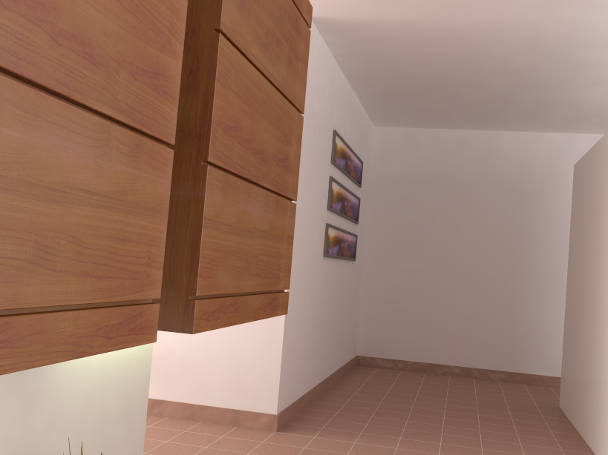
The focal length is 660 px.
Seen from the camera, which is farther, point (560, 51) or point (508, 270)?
point (508, 270)

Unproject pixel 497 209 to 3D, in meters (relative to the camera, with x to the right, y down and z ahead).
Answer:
(1.94, -0.18, 6.56)

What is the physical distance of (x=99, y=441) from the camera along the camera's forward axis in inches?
77.2

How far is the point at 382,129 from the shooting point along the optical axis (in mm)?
6890

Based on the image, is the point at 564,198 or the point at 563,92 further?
the point at 564,198

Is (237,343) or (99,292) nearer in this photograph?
(99,292)

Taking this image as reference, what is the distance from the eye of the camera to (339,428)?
13.3ft

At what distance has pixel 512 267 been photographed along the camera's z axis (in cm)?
648

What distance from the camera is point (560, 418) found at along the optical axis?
484cm

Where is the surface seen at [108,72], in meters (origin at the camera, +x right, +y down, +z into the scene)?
(-0.35, -0.28, 1.19)

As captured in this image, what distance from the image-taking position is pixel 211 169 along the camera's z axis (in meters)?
1.69

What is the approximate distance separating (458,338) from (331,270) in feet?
6.77

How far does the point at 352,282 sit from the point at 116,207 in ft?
16.7

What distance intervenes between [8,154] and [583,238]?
455 centimetres

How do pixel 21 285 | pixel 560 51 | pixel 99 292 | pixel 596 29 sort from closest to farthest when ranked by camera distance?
pixel 21 285 → pixel 99 292 → pixel 596 29 → pixel 560 51

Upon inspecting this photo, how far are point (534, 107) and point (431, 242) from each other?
1.74 meters

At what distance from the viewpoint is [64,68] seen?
1.07 metres

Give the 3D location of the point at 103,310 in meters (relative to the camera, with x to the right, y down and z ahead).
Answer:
(-0.37, 0.15, 1.23)

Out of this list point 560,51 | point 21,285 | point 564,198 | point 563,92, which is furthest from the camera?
point 564,198

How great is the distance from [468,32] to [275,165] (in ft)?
7.70

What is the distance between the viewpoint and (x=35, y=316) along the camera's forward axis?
103 centimetres

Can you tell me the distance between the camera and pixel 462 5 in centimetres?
364

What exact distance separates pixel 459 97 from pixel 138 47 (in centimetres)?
458
